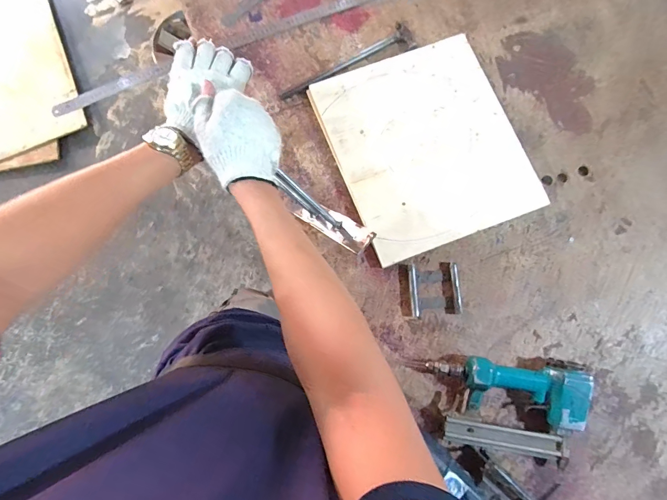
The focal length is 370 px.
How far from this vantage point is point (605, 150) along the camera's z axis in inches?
27.96

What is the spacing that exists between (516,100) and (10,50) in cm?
184.5

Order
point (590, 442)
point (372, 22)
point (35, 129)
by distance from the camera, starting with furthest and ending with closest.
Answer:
1. point (35, 129)
2. point (372, 22)
3. point (590, 442)

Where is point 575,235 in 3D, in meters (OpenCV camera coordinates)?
(0.447, -0.028, 0.677)

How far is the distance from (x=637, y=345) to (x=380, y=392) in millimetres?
603

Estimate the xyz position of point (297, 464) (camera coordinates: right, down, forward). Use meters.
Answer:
(-0.027, 0.163, 0.279)

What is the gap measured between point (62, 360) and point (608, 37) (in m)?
1.852

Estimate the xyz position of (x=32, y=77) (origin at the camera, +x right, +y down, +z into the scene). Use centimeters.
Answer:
(-116.7, -67.0, 142.1)

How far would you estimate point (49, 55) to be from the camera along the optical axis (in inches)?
56.24

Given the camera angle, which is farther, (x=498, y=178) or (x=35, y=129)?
(x=35, y=129)

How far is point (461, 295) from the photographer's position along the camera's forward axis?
655mm

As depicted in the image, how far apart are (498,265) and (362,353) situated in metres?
0.460

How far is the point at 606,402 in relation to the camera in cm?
61.7

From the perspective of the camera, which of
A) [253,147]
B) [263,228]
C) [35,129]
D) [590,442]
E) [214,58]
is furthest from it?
[35,129]

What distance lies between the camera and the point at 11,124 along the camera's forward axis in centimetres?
139.1

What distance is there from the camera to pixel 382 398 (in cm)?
29.6

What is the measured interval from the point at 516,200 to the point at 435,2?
17.78 inches

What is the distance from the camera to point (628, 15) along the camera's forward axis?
0.754 meters

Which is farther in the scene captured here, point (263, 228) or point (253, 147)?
point (253, 147)

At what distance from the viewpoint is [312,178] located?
0.701m

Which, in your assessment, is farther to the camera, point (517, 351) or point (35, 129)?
point (35, 129)

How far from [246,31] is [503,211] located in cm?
62.0

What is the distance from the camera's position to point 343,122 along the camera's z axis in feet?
2.292
